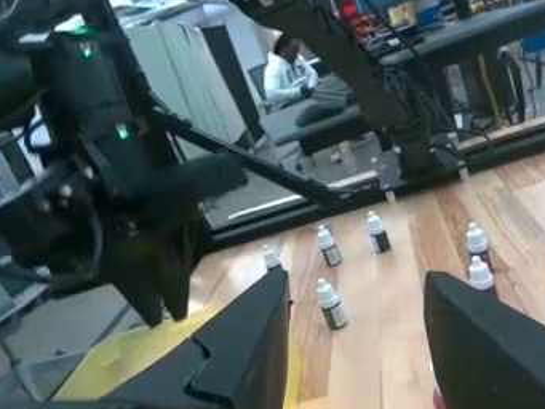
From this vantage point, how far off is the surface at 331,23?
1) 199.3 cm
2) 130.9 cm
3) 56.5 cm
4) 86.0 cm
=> 3
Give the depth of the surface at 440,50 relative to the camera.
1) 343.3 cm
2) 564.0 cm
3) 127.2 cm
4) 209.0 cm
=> 3
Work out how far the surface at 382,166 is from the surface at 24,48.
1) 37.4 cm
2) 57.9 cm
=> 2
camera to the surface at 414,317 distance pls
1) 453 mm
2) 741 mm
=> 1
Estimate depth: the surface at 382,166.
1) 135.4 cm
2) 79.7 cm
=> 2
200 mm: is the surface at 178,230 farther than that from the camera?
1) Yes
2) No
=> 1
